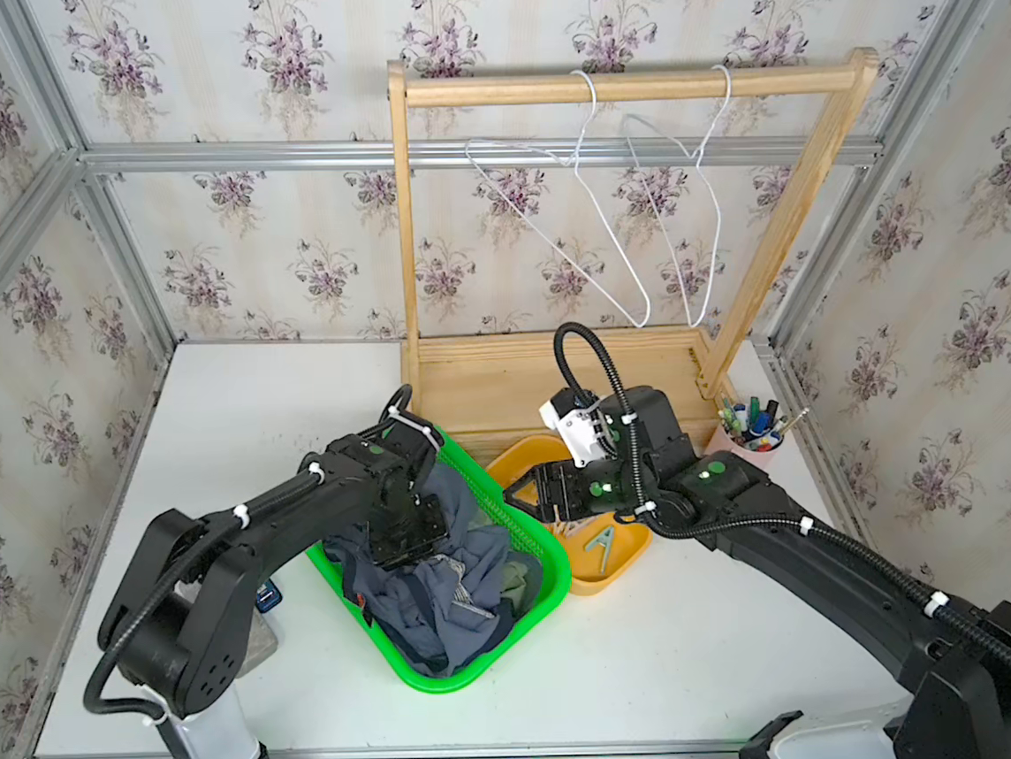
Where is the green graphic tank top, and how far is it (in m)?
(523, 571), 0.880 m
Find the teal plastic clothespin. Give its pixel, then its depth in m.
(604, 539), 0.954 m
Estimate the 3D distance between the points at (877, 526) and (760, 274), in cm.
46.3
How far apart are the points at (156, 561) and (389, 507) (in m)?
0.249
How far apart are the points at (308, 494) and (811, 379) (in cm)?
102.6
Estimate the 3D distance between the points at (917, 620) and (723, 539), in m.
0.147
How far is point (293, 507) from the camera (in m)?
0.550
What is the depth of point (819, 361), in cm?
119.8
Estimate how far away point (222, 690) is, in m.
0.491
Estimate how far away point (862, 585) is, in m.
0.477
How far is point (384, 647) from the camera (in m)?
0.776
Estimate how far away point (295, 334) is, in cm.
125.7
